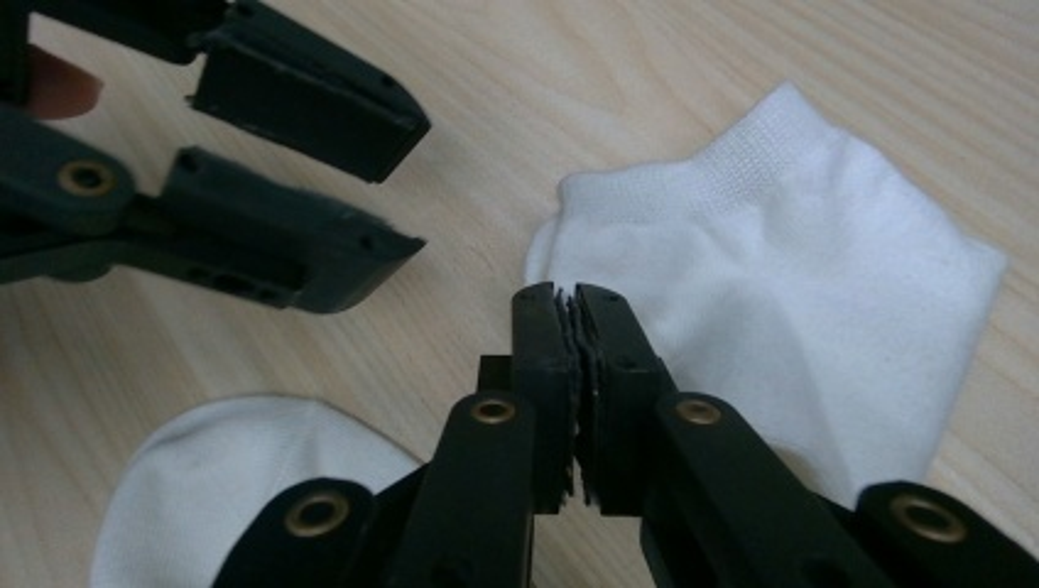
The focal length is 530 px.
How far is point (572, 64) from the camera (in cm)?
15.7
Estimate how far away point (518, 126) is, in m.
0.150
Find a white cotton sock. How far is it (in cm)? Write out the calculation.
Position in the image: (807, 282)
Endpoints: (637, 166), (954, 398)
Size in pixels = sqrt((954 - 637)^2 + (398 - 166)^2) = 393 px
True size: about 8.5 cm
Depth = focal length * true size / size in pixels = 530 * 8.5 / 393 = 11.5 cm
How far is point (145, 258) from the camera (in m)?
0.075
